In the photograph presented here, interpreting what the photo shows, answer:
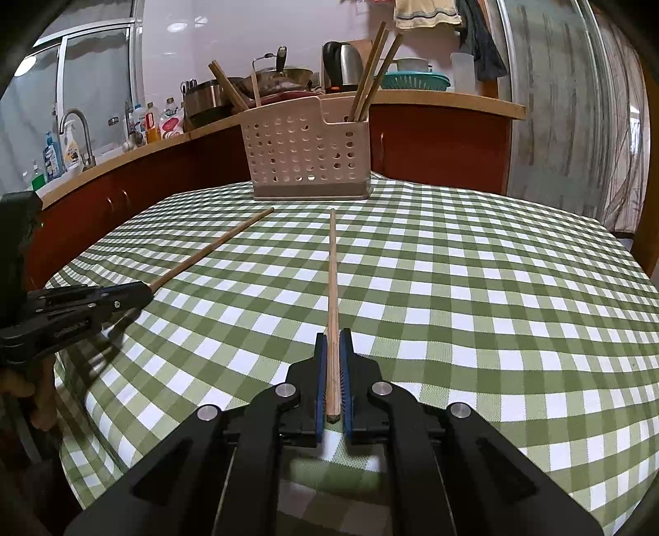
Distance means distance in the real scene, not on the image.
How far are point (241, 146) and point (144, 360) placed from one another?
2.684 ft

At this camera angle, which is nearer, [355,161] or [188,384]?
[188,384]

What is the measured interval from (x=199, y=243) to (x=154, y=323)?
5.24 inches

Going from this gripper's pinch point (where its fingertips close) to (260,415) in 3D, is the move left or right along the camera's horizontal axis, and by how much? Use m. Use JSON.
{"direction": "left", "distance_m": 0.022}

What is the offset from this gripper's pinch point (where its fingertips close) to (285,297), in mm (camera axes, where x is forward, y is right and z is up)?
(41, -32, 23)

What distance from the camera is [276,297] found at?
0.17 meters

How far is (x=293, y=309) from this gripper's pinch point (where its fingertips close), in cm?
4.3

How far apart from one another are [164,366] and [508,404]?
7.51 inches

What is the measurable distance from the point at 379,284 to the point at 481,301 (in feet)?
0.24

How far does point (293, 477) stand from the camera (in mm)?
76

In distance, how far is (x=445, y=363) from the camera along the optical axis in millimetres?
112

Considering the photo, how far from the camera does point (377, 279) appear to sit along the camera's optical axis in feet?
0.59

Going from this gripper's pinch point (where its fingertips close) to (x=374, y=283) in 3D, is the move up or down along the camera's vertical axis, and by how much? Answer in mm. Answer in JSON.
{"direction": "up", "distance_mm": 32}

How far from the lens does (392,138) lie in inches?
22.42

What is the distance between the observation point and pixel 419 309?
0.489ft

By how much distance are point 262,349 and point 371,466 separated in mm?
85

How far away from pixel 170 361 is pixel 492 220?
0.34 meters

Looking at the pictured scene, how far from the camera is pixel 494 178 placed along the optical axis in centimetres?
51.6

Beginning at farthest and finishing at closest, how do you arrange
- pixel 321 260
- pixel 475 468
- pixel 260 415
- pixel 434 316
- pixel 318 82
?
pixel 318 82 > pixel 321 260 > pixel 434 316 > pixel 260 415 > pixel 475 468

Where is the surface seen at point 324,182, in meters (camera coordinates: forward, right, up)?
(0.322, -0.009, 0.127)

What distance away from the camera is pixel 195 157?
33.19 inches

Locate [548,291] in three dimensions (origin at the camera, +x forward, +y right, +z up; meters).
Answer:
(0.143, 0.169, -0.010)

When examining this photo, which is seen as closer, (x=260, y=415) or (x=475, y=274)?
(x=260, y=415)

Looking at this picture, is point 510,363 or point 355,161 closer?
point 510,363

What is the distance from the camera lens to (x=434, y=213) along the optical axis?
27.3 centimetres

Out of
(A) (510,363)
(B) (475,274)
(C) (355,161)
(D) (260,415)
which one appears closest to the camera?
(D) (260,415)

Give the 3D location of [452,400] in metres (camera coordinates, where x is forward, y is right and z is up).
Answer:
(0.095, 0.055, -0.055)
